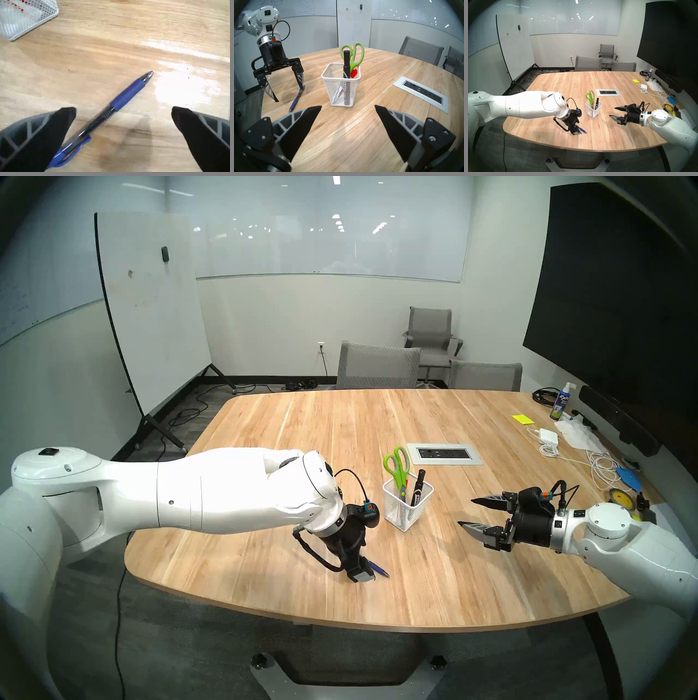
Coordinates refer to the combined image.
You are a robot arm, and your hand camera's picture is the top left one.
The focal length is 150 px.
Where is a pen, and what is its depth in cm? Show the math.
Position in the image: (110, 110)
Opposite edges: (51, 167), (147, 72)
Apparent size = sqrt((147 - 51)^2 + (167 - 72)^2) = 135 px
Physical size ≈ 12.8 cm
Depth = focal length * physical size / apparent size = 150 * 12.8 / 135 = 14.2 cm
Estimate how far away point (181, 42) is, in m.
0.176
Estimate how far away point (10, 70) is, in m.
0.151
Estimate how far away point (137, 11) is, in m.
0.184
